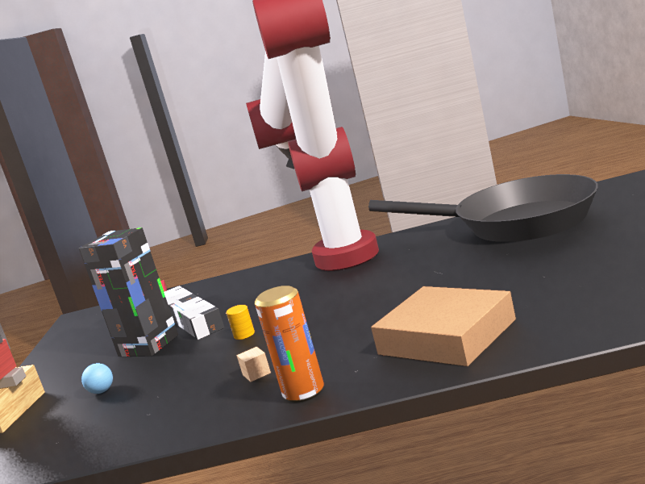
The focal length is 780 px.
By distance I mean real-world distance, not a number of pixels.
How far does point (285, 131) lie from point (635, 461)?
990 mm

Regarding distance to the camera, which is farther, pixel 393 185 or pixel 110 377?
pixel 393 185

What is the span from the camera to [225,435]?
91.0cm

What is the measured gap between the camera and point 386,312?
113.2 centimetres

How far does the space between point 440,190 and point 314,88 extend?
1.64 metres

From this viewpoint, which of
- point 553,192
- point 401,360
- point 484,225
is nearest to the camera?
point 401,360

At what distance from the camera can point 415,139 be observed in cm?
275.0

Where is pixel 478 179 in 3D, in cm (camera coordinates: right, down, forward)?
(56.0, -22.4, 279.6)

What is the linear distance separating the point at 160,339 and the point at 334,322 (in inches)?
11.18

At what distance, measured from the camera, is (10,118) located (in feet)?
8.60

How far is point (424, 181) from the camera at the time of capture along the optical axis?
279.5 cm

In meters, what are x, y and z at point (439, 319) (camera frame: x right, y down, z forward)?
(0.144, 0.096, 0.964)

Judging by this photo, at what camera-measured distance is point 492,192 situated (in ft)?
4.75

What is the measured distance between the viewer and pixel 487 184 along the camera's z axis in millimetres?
2802

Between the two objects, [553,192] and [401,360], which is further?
[553,192]

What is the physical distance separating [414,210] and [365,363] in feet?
1.60

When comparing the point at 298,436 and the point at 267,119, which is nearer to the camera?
the point at 298,436

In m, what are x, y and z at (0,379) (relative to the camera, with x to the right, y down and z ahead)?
(-0.452, 0.193, 1.094)

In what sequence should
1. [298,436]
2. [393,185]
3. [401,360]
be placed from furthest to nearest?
[393,185] → [401,360] → [298,436]

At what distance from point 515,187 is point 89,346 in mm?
814

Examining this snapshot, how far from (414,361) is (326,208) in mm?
448

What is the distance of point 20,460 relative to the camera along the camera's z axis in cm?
98.2

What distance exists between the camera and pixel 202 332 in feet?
4.00
